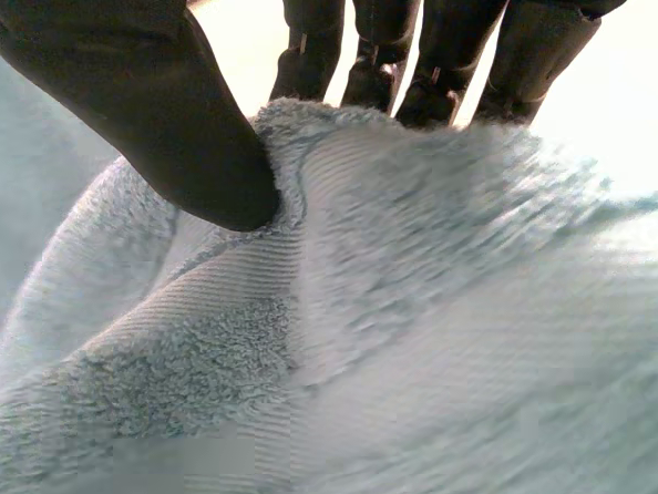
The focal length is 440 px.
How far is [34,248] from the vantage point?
667mm

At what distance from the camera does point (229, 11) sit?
0.84 metres

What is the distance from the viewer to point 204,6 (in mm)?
851

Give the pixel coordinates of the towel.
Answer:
(414, 310)

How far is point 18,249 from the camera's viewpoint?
670mm

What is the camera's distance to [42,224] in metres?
0.69

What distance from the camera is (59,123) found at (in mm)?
770

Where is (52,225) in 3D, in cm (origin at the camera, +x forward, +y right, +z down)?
(68.1, -43.9, -3.4)

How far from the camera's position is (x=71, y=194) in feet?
2.31

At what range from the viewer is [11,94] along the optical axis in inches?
30.34
